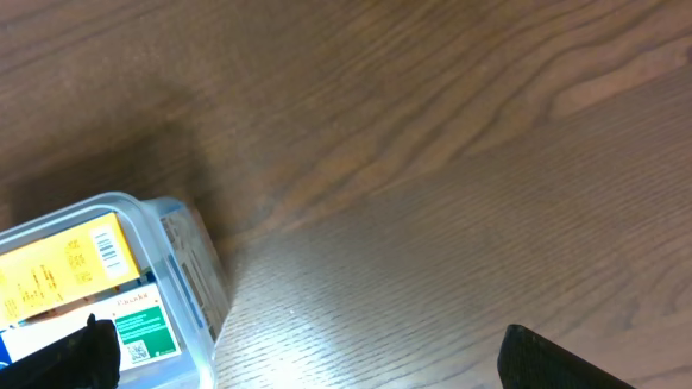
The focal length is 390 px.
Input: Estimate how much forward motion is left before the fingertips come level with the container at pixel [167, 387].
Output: Approximately 112 mm
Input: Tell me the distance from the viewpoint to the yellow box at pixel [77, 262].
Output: Approximately 218 mm
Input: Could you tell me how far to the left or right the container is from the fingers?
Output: 95 mm to the left
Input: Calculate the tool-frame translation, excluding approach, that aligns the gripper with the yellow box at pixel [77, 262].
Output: 131 mm to the left / 45 mm down
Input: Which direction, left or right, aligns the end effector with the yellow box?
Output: Left
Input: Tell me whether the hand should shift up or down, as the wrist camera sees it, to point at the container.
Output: Down
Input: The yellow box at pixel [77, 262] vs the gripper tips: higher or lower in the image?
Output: Higher
